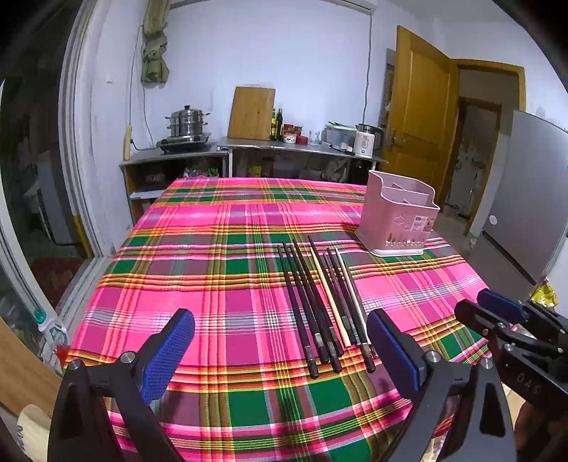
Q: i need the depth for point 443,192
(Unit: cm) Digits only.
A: 266.0
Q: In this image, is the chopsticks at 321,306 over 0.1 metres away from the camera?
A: Yes.
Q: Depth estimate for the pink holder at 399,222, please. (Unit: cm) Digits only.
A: 35.3
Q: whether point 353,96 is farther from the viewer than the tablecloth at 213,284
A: Yes.
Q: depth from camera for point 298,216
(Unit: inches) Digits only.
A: 18.8
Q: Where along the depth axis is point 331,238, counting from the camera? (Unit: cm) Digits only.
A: 42.1
